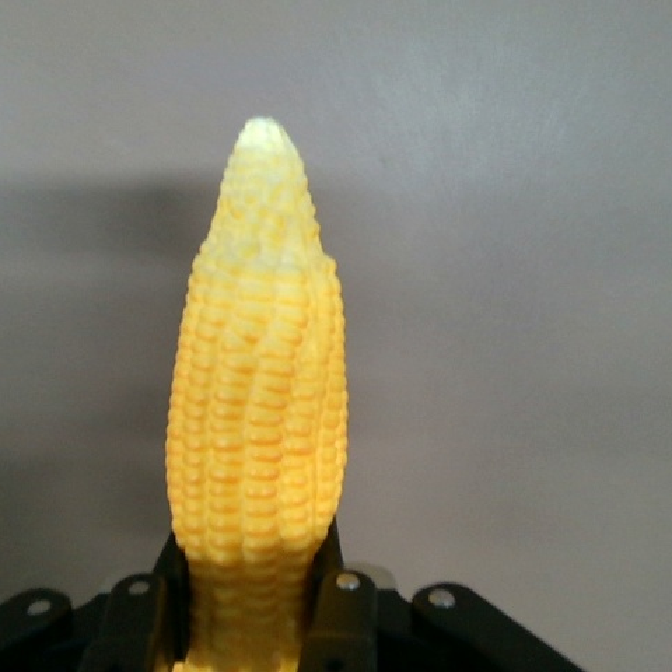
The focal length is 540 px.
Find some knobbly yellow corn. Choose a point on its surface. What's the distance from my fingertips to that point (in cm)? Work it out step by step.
Where the fingertips would meet: pixel (257, 535), depth ≈ 16.4 cm
Knobbly yellow corn: pixel (256, 413), depth ≈ 11.9 cm
Forward = object depth − fingertip depth = 11.9 − 16.4 = -4.5 cm
Right of the fingertips ≈ 0.3 cm
Down from the fingertips ≈ -4.3 cm
Distance = √(forward² + right² + down²) = √((-4.5)² + 0.3² + (-4.3)²) = 6.2 cm
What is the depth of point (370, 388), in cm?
26.3
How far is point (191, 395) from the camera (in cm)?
12.4
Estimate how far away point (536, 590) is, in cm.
29.8
